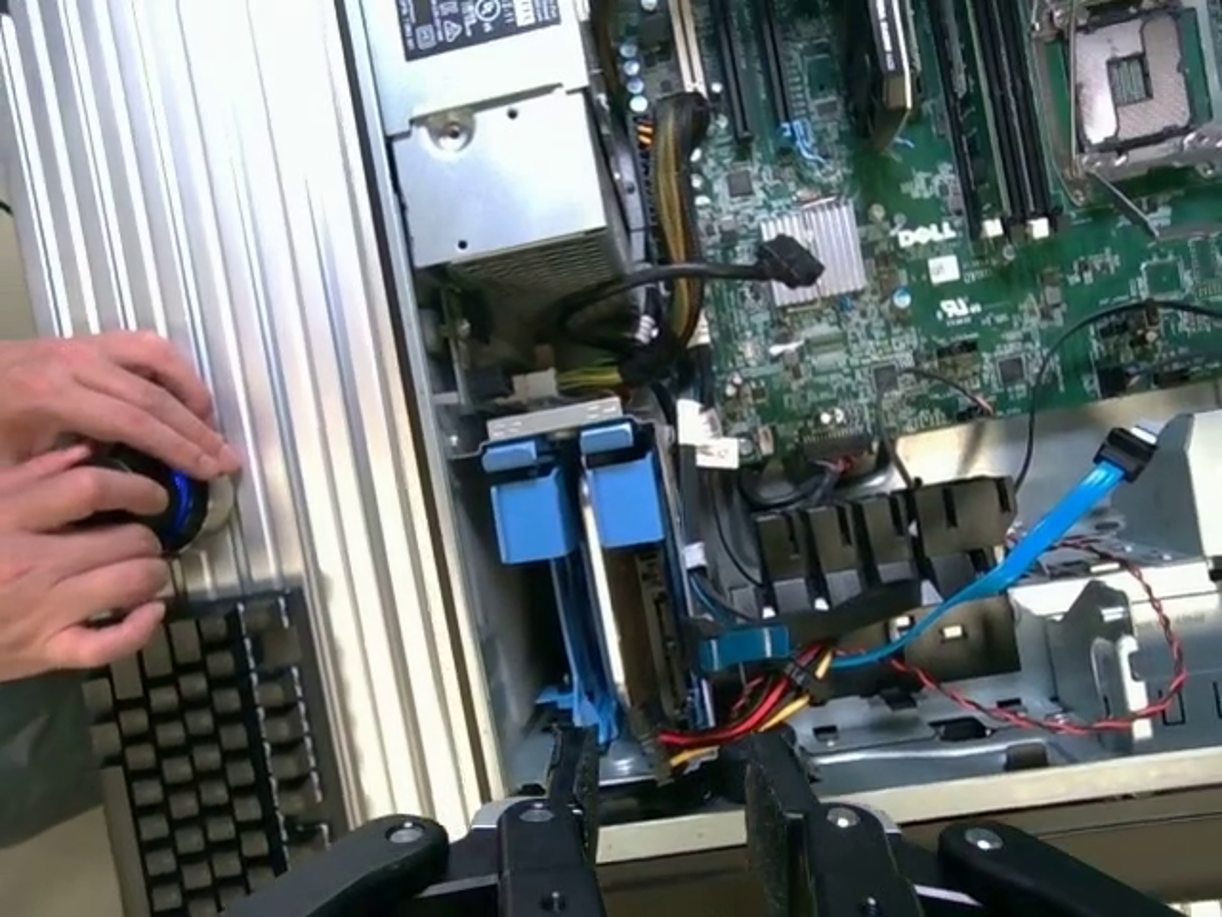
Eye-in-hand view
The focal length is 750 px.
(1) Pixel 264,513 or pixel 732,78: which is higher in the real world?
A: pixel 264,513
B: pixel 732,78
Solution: B: pixel 732,78
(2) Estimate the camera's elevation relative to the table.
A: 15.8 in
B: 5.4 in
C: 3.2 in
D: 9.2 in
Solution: A: 15.8 in
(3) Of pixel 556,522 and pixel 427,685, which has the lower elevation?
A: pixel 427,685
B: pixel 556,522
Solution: A: pixel 427,685
